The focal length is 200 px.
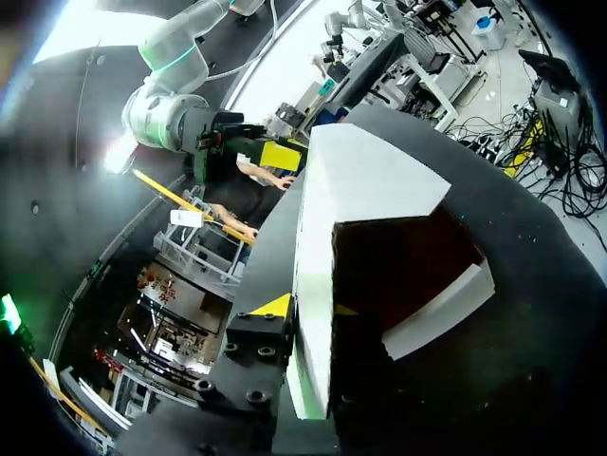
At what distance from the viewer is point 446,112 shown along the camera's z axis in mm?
1084

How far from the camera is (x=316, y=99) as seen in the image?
387.5 cm

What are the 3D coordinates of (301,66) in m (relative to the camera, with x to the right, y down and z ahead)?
(-0.091, -3.530, 3.485)

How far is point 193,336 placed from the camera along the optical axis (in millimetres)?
3861

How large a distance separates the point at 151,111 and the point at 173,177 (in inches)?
191.00

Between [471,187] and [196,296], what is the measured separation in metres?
4.085

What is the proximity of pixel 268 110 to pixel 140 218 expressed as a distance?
3.692 metres

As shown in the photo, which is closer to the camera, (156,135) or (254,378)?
(254,378)

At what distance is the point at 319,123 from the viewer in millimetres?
4022

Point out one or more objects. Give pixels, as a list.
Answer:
- box (398, 267)

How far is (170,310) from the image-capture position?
2877mm

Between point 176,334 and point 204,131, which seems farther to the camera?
point 176,334

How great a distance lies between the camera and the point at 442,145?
15.1 centimetres

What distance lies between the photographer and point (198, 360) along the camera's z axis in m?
3.692

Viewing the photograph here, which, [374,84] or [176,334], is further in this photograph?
[176,334]

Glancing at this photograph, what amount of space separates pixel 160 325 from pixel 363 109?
5801mm

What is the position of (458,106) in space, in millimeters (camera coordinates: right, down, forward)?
(1223, -930, 1038)

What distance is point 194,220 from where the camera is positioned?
110.0 cm
